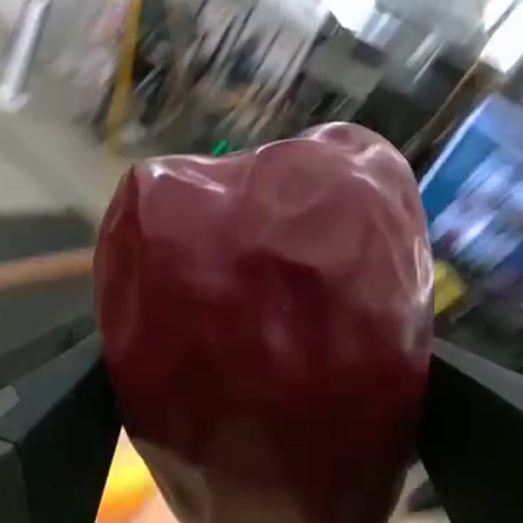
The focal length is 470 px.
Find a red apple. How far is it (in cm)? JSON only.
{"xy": [263, 262], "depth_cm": 7.0}
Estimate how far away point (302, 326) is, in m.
0.071
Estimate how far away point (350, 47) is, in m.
4.865
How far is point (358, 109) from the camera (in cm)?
504.8
